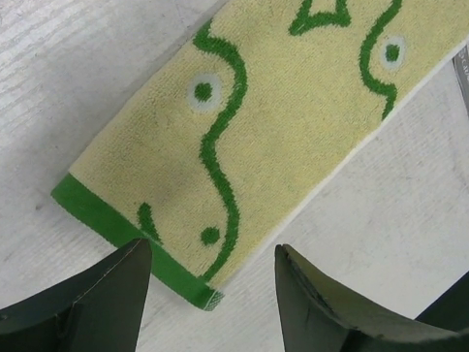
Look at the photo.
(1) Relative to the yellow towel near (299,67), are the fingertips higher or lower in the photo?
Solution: lower
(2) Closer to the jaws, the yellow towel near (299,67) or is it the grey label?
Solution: the yellow towel
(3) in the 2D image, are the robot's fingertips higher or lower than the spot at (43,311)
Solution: higher
